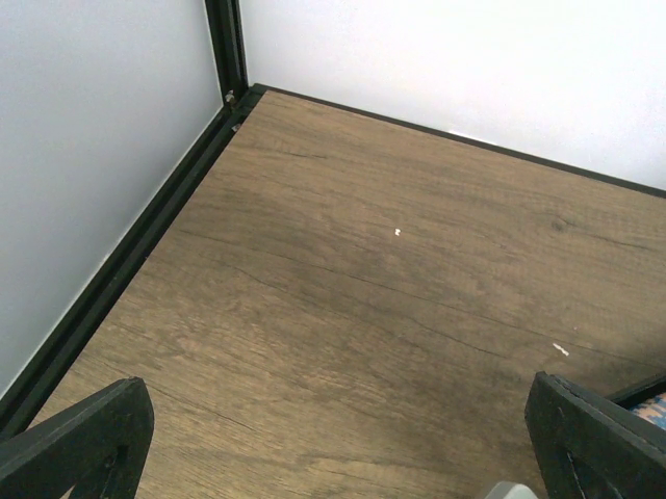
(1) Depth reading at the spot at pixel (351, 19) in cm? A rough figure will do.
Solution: 45 centimeters.
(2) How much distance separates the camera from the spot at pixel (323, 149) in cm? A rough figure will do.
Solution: 48 centimeters.
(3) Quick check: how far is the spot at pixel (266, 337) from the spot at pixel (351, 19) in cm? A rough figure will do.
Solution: 36 centimeters.
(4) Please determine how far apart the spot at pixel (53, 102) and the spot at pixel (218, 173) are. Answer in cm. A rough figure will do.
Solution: 16 centimeters.
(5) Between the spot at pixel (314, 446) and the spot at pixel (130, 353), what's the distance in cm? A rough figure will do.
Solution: 17 centimeters.
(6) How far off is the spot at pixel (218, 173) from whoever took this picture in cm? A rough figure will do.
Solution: 44 centimeters.
